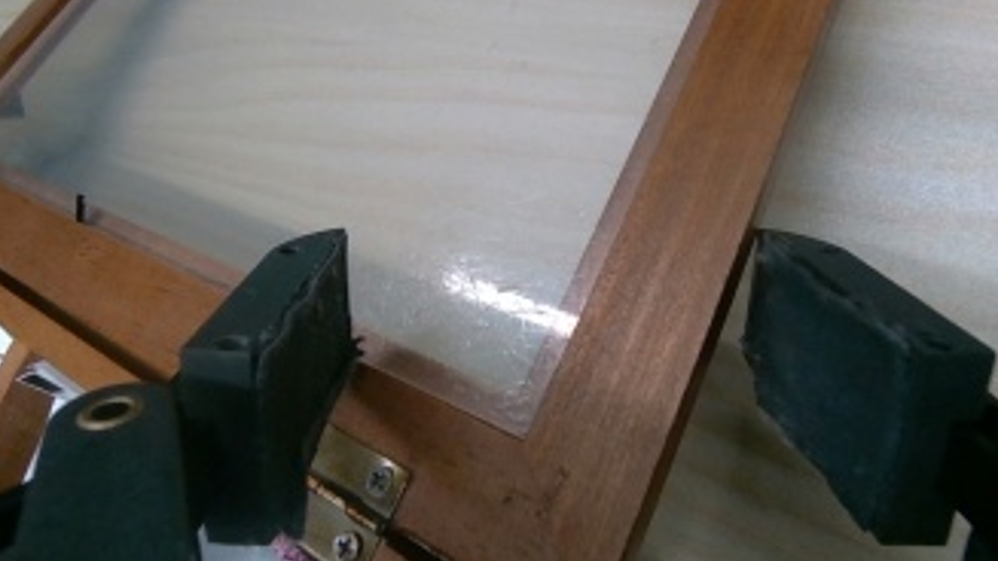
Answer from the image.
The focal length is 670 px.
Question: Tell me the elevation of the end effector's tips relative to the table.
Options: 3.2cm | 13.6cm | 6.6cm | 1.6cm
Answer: 3.2cm

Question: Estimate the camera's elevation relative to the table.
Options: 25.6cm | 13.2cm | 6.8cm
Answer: 13.2cm

